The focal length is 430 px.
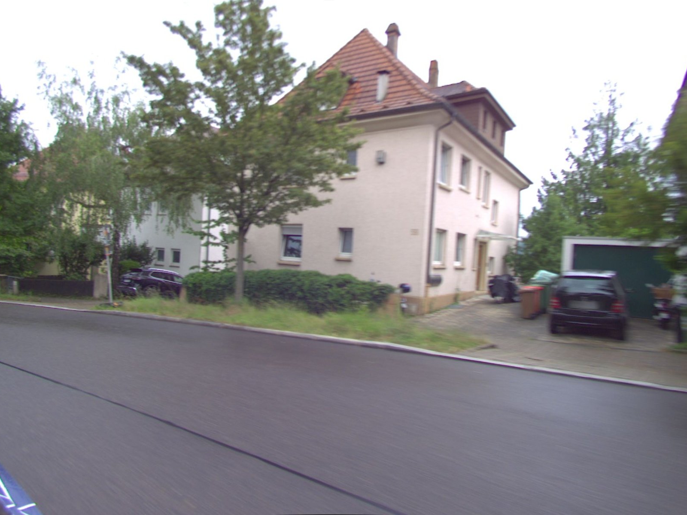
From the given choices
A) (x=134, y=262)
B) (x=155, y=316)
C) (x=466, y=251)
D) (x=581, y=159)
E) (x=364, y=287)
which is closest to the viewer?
(x=155, y=316)

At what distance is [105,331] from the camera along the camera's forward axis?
31.2 feet

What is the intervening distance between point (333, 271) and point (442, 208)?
4.52m

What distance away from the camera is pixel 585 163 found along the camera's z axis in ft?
95.5

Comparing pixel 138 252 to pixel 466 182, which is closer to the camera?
pixel 466 182

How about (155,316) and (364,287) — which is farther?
(364,287)

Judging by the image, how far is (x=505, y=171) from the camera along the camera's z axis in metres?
21.3

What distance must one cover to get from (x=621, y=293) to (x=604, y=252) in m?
4.84

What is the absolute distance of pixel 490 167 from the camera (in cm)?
1979

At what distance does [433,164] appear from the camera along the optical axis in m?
14.3

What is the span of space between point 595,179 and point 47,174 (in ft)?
104

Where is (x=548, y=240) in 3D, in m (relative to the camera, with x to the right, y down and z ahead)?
(10.18, -0.83, 21.58)

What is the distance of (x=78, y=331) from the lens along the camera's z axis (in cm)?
939

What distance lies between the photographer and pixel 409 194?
47.0ft

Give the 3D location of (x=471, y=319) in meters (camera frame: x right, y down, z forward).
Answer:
(3.90, 1.83, 13.13)

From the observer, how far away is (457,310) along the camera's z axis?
15091 millimetres

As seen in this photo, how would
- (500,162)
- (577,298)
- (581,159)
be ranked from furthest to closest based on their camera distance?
(581,159)
(500,162)
(577,298)

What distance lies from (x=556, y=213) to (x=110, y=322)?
67.9 ft

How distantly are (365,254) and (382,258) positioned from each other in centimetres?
70

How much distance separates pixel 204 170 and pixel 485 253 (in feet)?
46.5

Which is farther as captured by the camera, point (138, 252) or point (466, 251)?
point (138, 252)

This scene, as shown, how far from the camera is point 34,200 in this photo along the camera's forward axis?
21267 millimetres

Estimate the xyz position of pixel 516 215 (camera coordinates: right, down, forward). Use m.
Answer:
(9.94, -2.36, 24.87)
